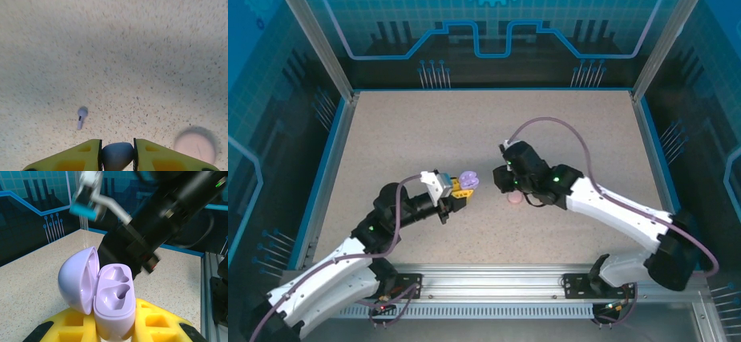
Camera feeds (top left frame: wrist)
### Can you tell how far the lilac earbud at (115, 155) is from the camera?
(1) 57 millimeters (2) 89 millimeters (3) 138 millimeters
(2)

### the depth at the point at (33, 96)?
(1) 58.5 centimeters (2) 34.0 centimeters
(2)

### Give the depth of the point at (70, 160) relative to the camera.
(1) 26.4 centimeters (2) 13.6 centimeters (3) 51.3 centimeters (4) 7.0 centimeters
(4)

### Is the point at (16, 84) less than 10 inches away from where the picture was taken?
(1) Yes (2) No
(2)

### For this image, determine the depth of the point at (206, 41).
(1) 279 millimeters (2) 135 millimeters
(1)

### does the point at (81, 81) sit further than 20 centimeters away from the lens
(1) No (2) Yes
(2)

